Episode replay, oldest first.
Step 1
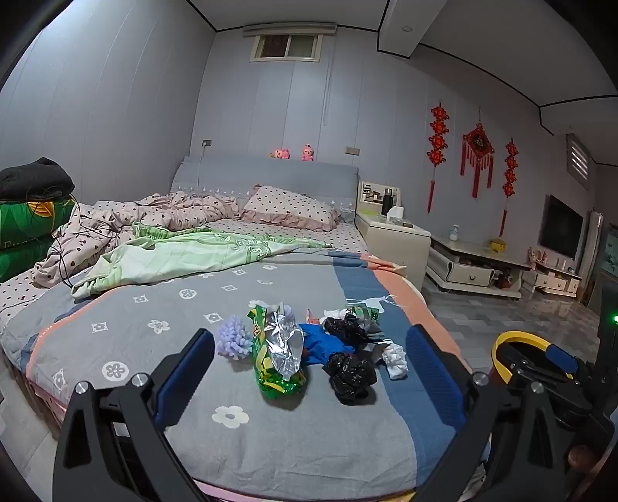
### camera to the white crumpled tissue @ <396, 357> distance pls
Looks like 1.1 ft.

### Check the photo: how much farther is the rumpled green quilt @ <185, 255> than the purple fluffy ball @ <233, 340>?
The rumpled green quilt @ <185, 255> is farther by 1.5 ft.

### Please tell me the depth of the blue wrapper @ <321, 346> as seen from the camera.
It's about 1.2 ft away.

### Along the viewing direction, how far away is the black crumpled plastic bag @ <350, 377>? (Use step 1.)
Depth: 0.9 ft.

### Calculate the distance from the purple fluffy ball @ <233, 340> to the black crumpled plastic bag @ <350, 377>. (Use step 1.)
0.6 ft or so.

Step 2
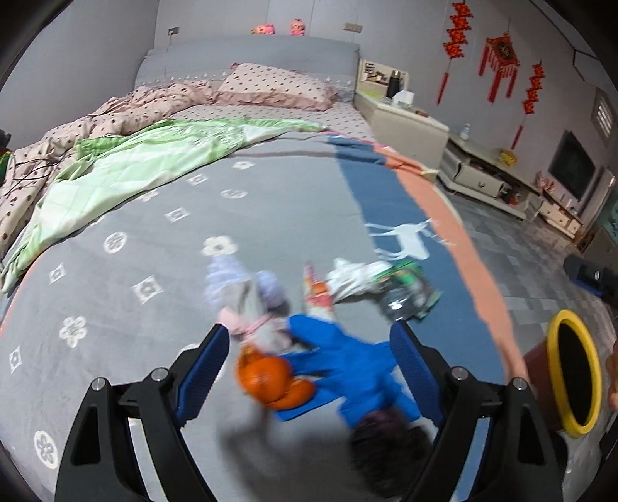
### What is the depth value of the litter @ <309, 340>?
Maybe 0.6 ft.

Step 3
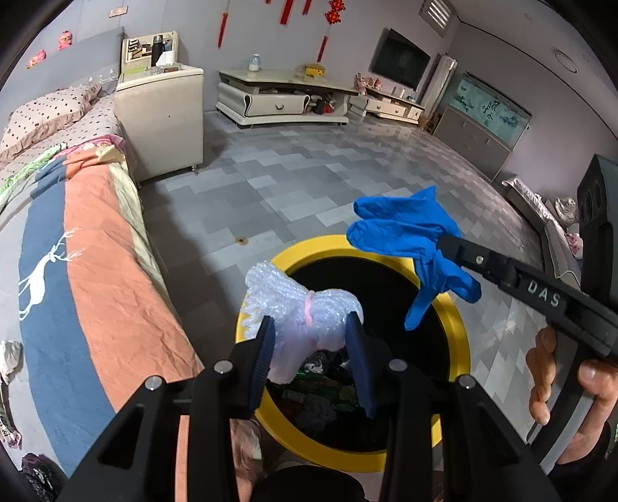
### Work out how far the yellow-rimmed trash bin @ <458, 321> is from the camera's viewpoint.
Close to 0.9 ft.

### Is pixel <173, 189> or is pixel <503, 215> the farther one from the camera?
Farther: pixel <503, 215>

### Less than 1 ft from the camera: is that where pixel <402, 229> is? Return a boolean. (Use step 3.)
true

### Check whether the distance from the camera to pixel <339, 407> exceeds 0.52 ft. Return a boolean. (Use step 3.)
true

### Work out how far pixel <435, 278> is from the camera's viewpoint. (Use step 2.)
It's about 1.0 ft away.

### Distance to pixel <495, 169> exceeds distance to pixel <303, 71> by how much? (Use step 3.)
Pixel <495, 169> is farther by 3.3 ft.

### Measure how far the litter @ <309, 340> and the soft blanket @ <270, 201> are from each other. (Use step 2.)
Close to 0.9 ft.

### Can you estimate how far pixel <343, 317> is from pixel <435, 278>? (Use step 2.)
That's roughly 0.5 ft.

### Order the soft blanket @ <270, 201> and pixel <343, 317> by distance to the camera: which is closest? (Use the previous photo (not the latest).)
Pixel <343, 317> is closest.

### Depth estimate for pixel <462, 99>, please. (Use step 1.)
Somewhere near 6.5 ft.

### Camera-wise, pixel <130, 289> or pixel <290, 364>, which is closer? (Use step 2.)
Pixel <290, 364>, by the look of it.

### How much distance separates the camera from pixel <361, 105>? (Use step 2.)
Approximately 4.2 ft.

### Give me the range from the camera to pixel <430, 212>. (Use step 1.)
That's 8.2 ft.

